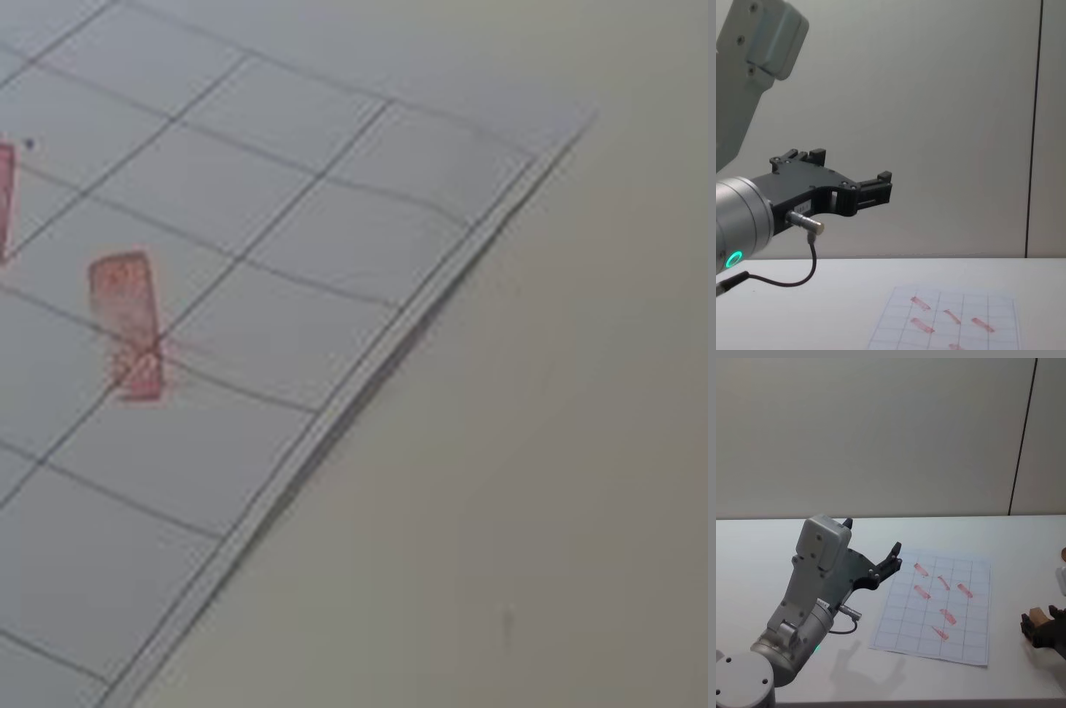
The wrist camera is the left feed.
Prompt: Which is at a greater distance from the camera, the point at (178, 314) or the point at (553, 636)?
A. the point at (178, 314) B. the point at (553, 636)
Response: A

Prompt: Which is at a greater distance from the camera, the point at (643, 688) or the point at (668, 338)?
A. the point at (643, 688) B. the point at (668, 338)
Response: B

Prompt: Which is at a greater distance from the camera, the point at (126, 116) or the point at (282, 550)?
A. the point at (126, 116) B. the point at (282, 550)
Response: A

